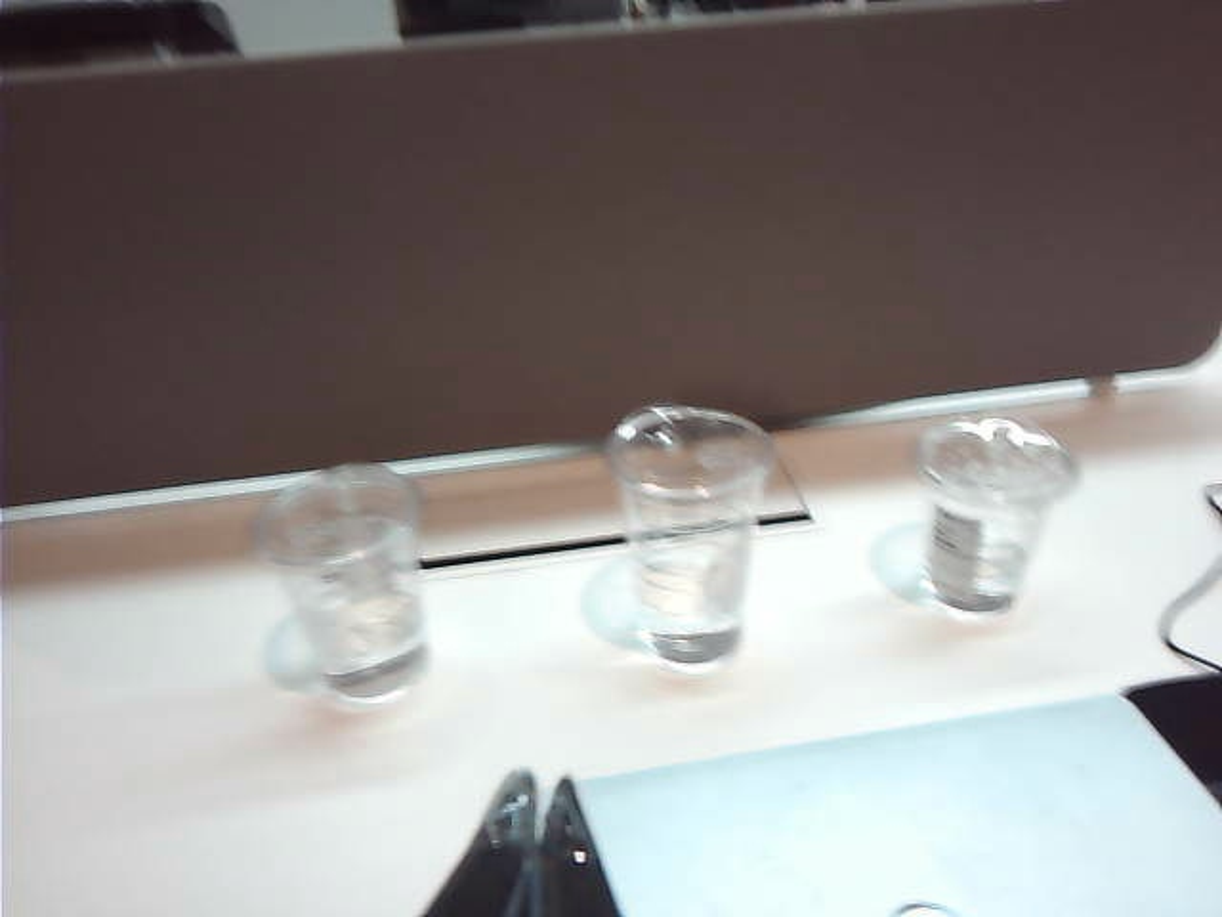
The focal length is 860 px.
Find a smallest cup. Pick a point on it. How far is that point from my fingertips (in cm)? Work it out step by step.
Where the fingertips would meet: at (542, 808), depth ≈ 9.5 cm
Smallest cup: at (995, 472), depth ≈ 52.0 cm
Ahead = object depth − fingertip depth = 52.0 − 9.5 = 42.5 cm
Right of the fingertips ≈ 22.9 cm
Down from the fingertips ≈ -3.1 cm
Distance = √(ahead² + right² + down²) = √(42.5² + 22.9² + (-3.1)²) = 48.4 cm
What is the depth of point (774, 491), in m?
0.707
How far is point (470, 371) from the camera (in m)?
0.708
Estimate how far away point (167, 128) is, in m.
0.581
